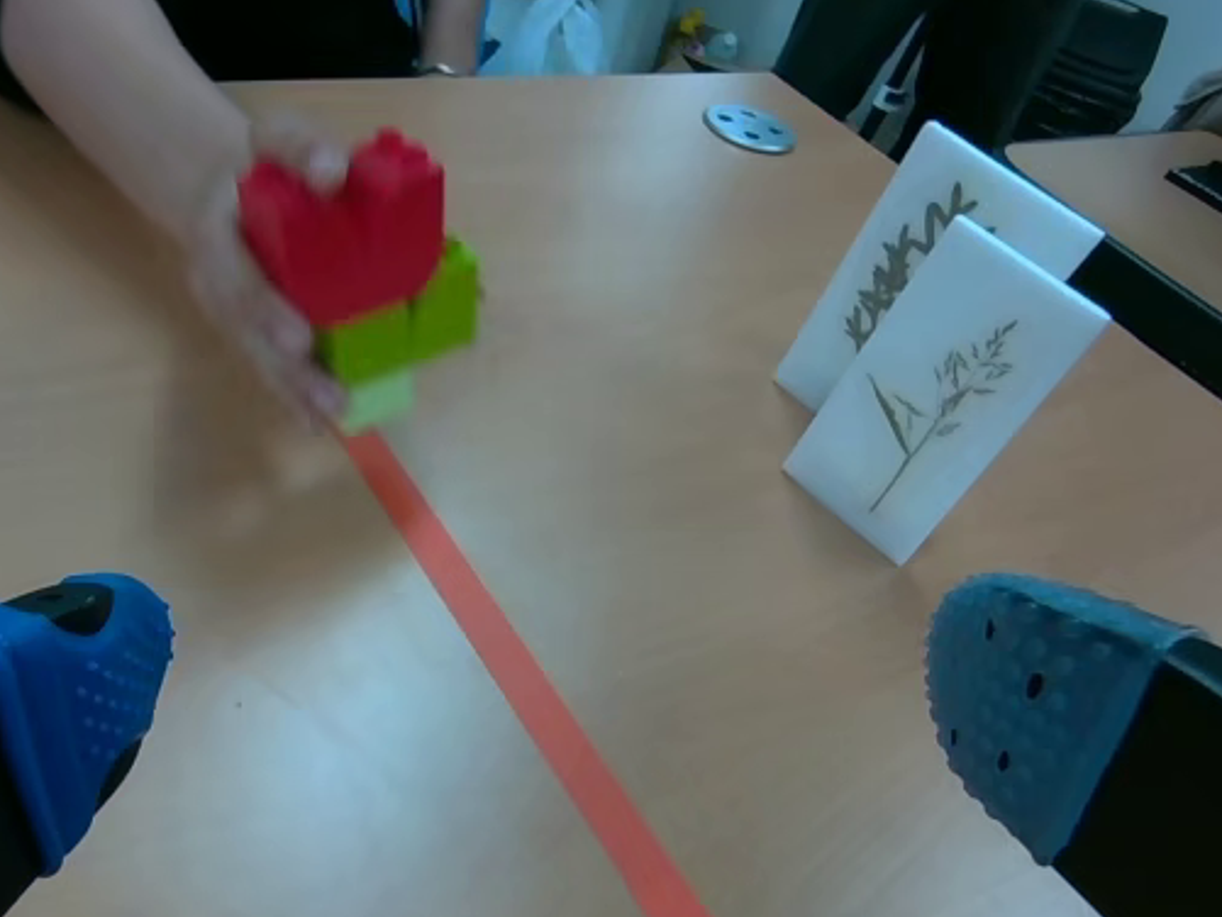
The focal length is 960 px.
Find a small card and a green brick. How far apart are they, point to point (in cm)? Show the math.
Small card: pixel (984, 332), depth ≈ 39.1 cm
Green brick: pixel (376, 401), depth ≈ 38.2 cm
Difference across the image ≈ 25.0 cm
Depth difference = 39.1 - 38.2 = 0.9 cm
Total distance = √(difference across the image² + depth difference²) = √(25.0² + 0.9²) = 25.0 cm
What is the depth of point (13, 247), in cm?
46.3
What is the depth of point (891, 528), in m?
0.46
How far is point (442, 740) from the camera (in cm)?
34.0
